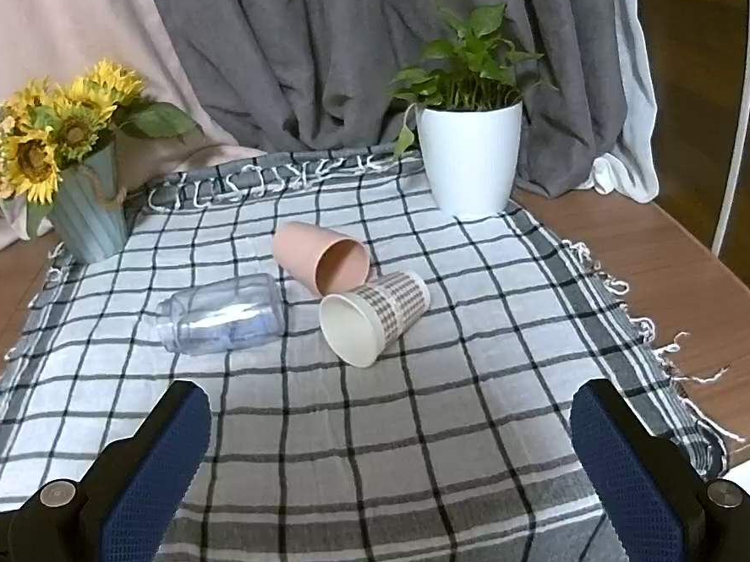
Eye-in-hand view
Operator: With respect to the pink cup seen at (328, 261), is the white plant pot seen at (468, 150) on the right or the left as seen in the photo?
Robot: right
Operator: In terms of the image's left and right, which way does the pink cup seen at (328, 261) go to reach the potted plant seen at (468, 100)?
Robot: right
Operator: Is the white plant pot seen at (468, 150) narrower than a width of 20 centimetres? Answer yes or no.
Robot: yes
